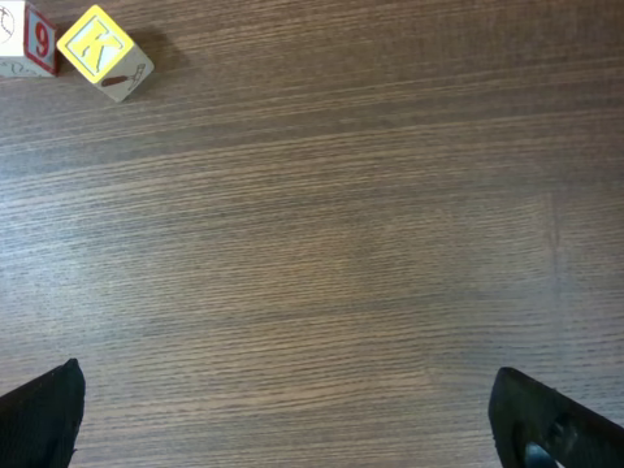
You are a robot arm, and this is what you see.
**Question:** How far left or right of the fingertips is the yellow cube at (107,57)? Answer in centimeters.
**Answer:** 9.2cm left

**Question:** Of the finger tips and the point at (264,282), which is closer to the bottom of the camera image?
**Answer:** the finger tips

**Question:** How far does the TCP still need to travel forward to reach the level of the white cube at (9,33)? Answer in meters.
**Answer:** 0.164m

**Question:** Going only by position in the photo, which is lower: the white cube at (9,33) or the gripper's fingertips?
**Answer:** the gripper's fingertips

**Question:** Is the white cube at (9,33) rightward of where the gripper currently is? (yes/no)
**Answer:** no

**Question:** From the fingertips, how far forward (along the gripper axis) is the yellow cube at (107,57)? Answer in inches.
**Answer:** 6.2in

